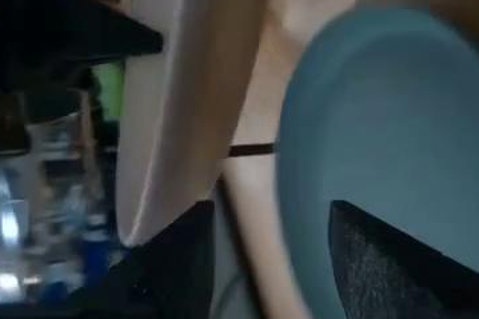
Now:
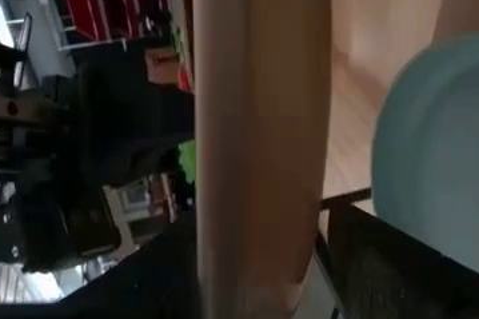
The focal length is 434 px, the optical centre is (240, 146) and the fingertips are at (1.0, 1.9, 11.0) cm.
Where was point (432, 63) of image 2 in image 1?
[345, 28]
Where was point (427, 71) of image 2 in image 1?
[340, 36]
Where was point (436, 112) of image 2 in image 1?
[341, 77]
